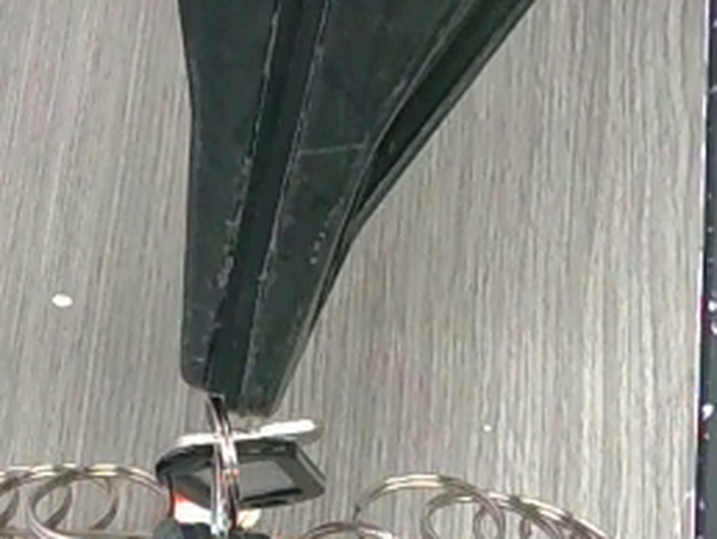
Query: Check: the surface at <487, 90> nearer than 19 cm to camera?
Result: no
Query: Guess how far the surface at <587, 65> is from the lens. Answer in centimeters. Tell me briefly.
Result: About 35.1 cm.
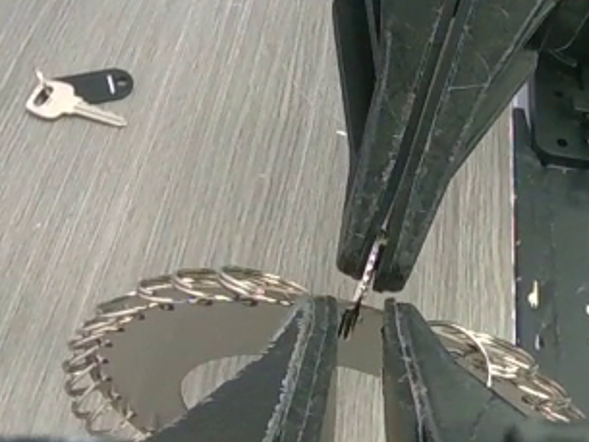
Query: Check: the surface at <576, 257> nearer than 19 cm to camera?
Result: no
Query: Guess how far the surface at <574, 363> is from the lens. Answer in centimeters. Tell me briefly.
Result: About 33.7 cm.
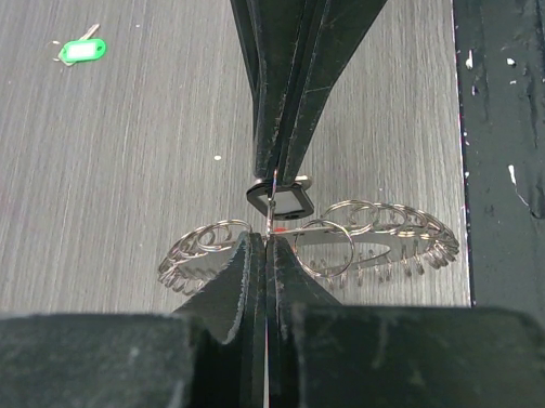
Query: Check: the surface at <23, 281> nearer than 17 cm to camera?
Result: no
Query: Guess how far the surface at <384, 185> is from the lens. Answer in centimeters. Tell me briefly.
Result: About 31.1 cm.
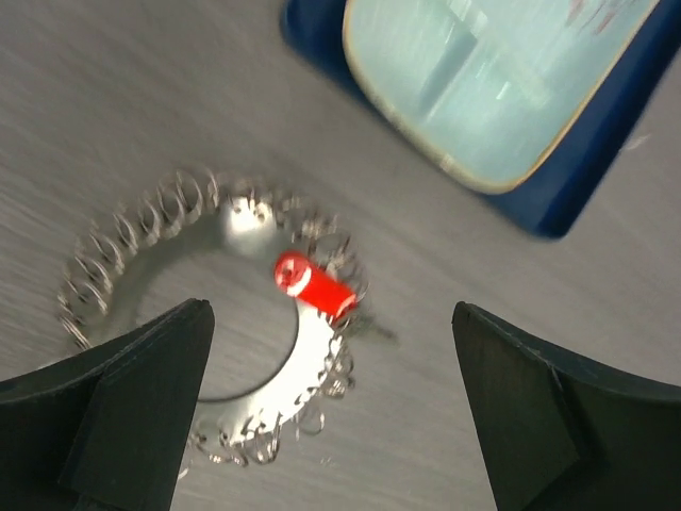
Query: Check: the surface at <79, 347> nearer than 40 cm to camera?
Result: yes
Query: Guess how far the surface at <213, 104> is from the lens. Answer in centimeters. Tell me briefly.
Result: About 19.6 cm.
